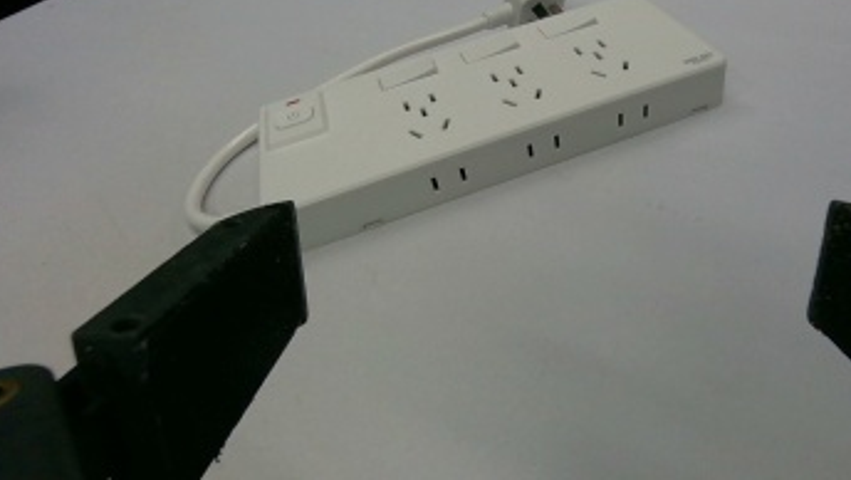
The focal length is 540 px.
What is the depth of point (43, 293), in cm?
23.1
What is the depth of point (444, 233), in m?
0.223
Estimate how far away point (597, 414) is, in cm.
16.1
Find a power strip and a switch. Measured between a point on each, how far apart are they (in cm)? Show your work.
Power strip: at (503, 110), depth ≈ 23.8 cm
Switch: at (290, 115), depth ≈ 25.7 cm
Offset in the image plane ≈ 10.2 cm
Depth offset = 25.7 − 23.8 = 1.9 cm
Distance = √(offset in the image plane² + depth offset²) = √(10.2² + 1.9²) = 10.4 cm
